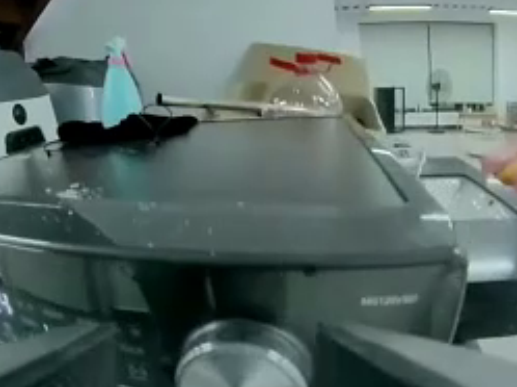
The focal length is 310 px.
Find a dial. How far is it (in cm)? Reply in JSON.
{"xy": [241, 375], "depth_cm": 12.4}
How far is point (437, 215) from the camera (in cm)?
14.7
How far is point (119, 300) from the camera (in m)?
0.151
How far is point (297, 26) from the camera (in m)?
1.467
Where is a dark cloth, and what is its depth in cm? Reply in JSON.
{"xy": [140, 127], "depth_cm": 51.2}
